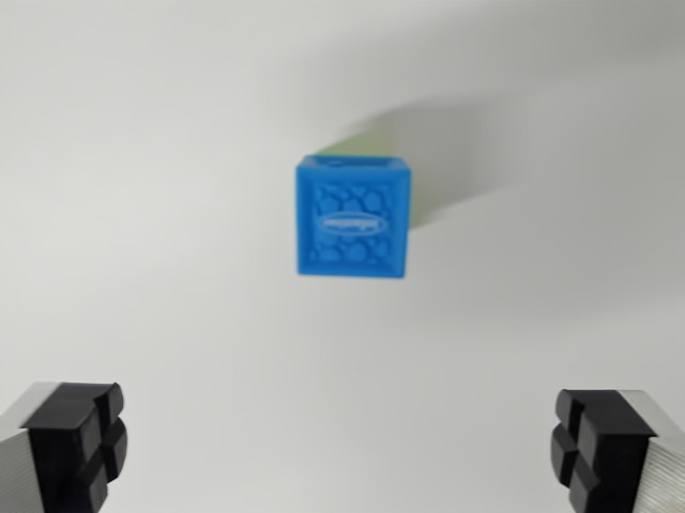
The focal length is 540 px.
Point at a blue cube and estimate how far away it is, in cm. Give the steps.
Location: (353, 198)
Endpoints: (297, 214), (407, 218)
Apparent size = sqrt((407 - 297)^2 + (218 - 214)^2) = 110 px
Real size: about 5.2 cm
Distance = focal length * real size / apparent size = 540 * 5.2 / 110 = 25.5 cm
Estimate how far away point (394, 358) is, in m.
0.39
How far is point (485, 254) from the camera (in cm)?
36.9
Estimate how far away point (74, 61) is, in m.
0.34
